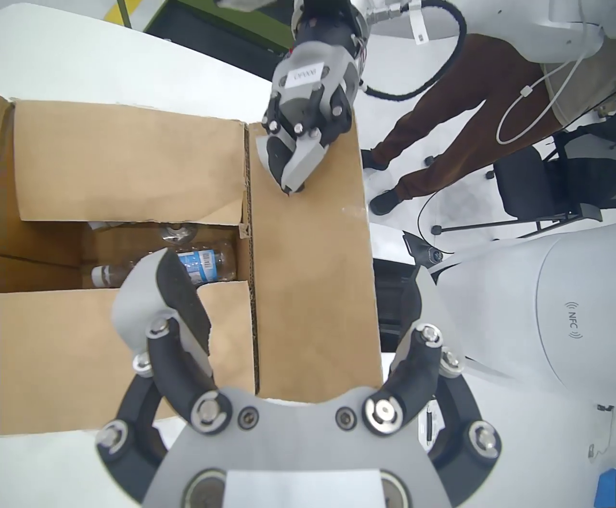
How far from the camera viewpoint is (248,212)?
25.6 cm

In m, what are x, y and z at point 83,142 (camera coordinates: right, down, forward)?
(-0.212, -0.112, 0.210)

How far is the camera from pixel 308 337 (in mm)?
219

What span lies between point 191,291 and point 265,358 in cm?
15.1

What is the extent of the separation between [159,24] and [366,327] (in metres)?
1.298

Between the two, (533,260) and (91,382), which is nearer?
(91,382)

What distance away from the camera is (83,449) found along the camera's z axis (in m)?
0.284

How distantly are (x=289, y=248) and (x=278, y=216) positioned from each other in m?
0.036

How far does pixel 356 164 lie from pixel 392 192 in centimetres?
112.6

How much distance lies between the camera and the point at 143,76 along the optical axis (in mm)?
385

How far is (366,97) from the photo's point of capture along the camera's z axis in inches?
52.50

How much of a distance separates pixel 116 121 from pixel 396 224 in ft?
4.241

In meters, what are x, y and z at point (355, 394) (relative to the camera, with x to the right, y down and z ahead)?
(0.015, 0.038, 0.062)

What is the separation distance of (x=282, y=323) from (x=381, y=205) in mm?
1132

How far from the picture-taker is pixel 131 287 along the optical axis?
3.45 inches

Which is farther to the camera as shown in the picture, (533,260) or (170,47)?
(170,47)

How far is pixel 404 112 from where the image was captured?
1393 mm

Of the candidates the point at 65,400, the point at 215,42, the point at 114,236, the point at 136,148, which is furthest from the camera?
the point at 215,42

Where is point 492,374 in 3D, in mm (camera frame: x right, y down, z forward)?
(290, 178, 328)

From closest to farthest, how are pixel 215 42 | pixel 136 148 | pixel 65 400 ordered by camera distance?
pixel 65 400
pixel 136 148
pixel 215 42

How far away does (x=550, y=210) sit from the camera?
1065mm

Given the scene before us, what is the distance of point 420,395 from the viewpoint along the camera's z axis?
66 millimetres

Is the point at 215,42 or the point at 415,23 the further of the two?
the point at 215,42
